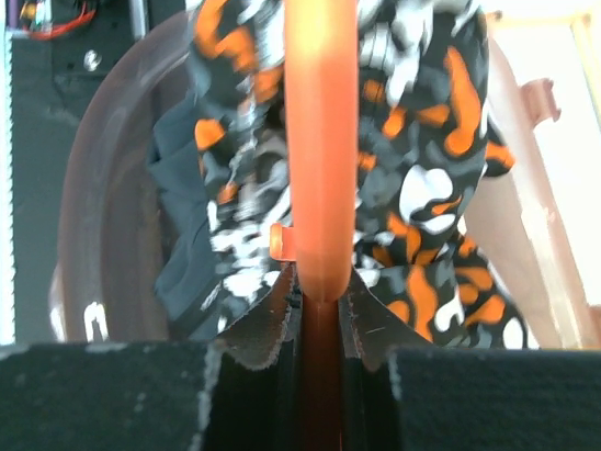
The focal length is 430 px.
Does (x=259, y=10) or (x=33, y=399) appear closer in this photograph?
(x=33, y=399)

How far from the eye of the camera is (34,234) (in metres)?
0.368

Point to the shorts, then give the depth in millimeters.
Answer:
(430, 172), 241 millimeters

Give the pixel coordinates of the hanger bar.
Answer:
(320, 117)

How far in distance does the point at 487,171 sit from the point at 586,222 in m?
0.185

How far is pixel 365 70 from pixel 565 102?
369mm

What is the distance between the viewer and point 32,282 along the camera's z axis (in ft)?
1.183

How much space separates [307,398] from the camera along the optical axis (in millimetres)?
101

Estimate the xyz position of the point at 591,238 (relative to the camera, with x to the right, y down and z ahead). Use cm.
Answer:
(30.2, 1.4, 42.7)

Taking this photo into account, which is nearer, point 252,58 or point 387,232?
point 252,58

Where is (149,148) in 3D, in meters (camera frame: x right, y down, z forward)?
(-0.107, -0.055, 0.310)

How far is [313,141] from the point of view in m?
0.086

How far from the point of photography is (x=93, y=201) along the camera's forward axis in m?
0.282

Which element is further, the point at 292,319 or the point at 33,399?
the point at 292,319

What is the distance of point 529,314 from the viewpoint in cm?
32.9

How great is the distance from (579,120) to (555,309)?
0.257 meters

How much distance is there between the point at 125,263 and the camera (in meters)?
0.311

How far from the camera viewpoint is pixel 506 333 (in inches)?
12.38

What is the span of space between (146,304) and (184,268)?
0.077m
